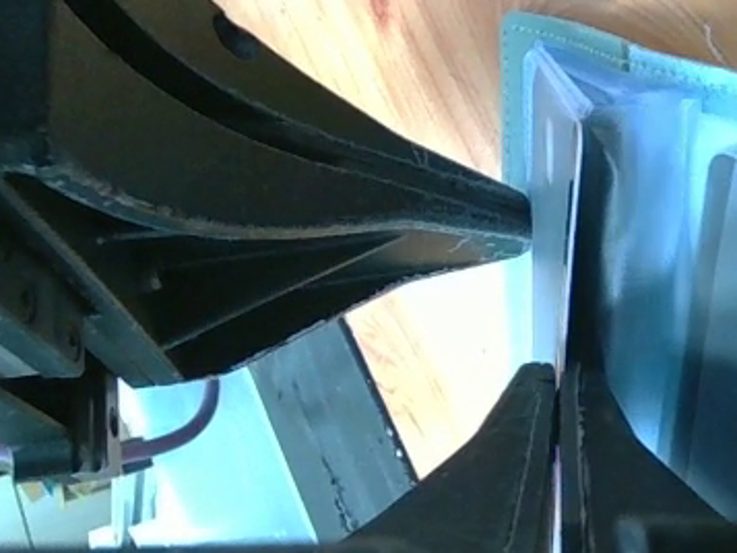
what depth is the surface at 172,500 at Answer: 74.4 centimeters.
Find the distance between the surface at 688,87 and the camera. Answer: 13.7 centimeters.
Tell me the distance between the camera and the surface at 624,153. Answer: 13.4 centimeters.
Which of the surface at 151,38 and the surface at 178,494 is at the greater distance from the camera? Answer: The surface at 178,494.
